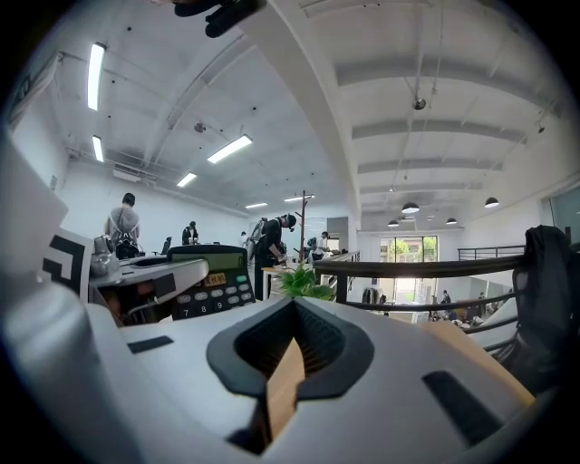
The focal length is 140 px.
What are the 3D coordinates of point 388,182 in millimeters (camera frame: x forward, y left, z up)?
(4552, -3744, 1889)

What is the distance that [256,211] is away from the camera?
6.913m

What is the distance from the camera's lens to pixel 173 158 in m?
3.343

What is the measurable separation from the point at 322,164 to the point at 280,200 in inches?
122.35

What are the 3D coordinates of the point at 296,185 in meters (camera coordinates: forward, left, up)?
(5.778, -0.197, 1.985)

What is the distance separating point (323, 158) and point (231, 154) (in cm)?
283.6

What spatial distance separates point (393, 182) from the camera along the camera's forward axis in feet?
14.010

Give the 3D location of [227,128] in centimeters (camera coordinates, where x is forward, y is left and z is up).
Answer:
(263.9, 152.9, 244.7)

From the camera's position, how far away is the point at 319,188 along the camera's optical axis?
19.550 feet

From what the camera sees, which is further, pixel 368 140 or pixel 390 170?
pixel 390 170

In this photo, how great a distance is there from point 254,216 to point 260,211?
1.353ft

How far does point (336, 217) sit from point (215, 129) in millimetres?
5228

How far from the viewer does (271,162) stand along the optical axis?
13.818ft

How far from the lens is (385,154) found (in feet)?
10.822

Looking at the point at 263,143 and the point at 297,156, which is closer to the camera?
the point at 263,143

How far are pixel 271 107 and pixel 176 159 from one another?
3642 millimetres

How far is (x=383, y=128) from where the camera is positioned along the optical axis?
2423 mm

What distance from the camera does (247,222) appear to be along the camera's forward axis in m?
7.087

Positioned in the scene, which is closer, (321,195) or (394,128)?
(394,128)

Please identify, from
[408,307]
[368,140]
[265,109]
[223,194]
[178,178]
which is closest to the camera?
[408,307]

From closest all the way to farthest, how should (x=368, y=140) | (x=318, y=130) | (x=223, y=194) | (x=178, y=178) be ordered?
(x=318, y=130) → (x=368, y=140) → (x=178, y=178) → (x=223, y=194)

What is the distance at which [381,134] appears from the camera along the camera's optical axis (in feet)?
8.131

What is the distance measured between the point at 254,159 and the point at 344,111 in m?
2.958
